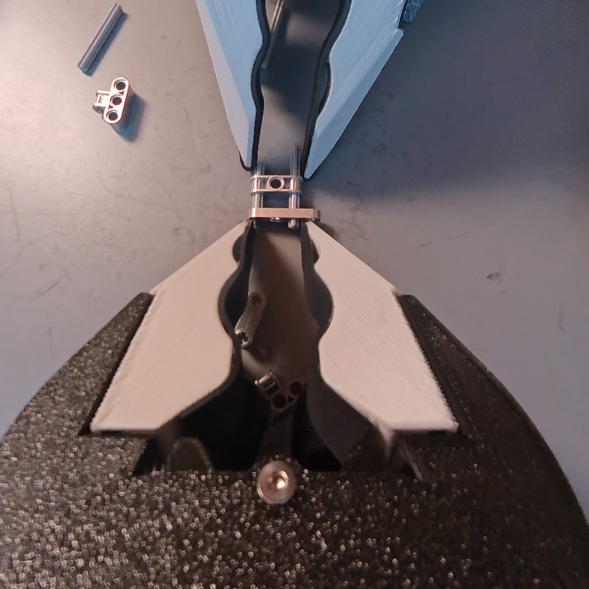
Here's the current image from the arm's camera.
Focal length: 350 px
i need the depth for the surface at (167, 361)
I need it in meters. -> About 0.077m
How far away from the viewer does the surface at (106, 498) sit, in meters? -> About 0.053m
Farther one, the surface at (528, 76) or the surface at (198, 0)? -> The surface at (528, 76)
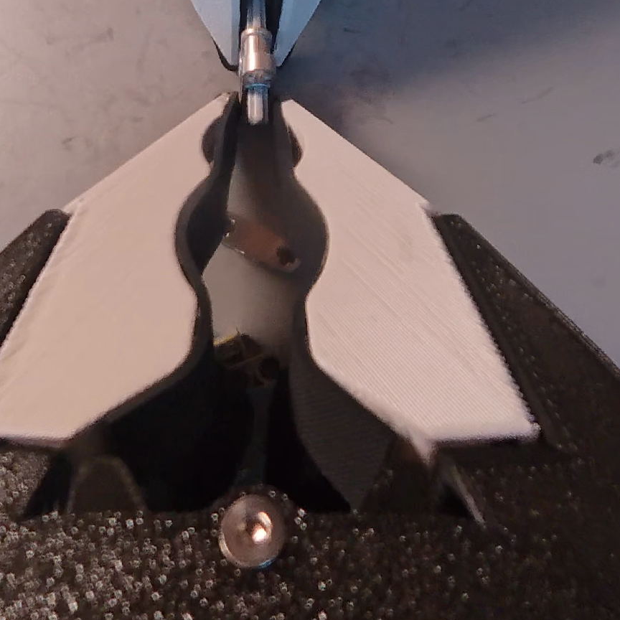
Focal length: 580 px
i need the depth for the surface at (395, 166)
I need it in meters. -> About 0.151m
How far away from the viewer does the surface at (531, 89) sit, in meters? -> About 0.154m
Farther one, the surface at (334, 158) or the surface at (278, 296)? -> The surface at (278, 296)
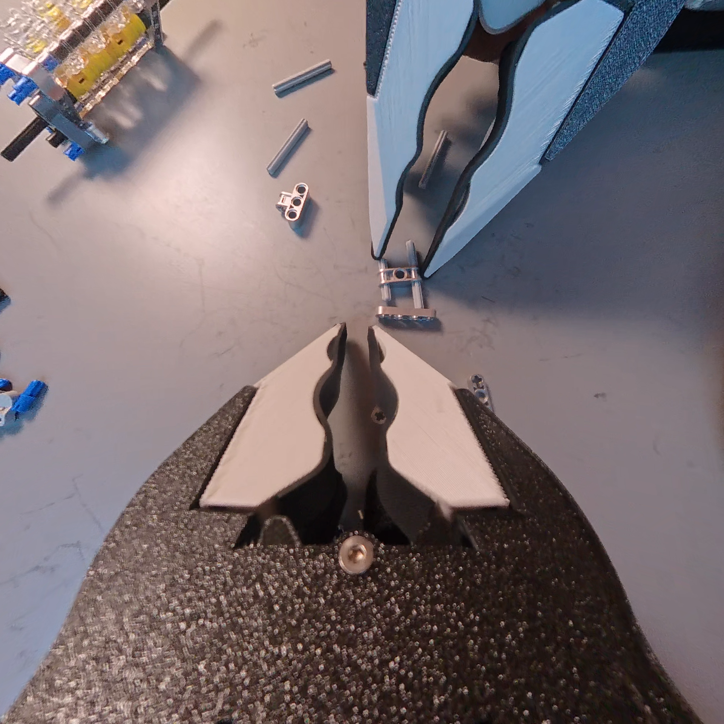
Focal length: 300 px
i need the depth for the surface at (221, 306)
I need it in meters. -> About 0.161m
How far away from the viewer does the surface at (632, 26) sit, in meters? -> About 0.094m
Farther one, the surface at (348, 418) or the surface at (205, 83)? -> The surface at (205, 83)
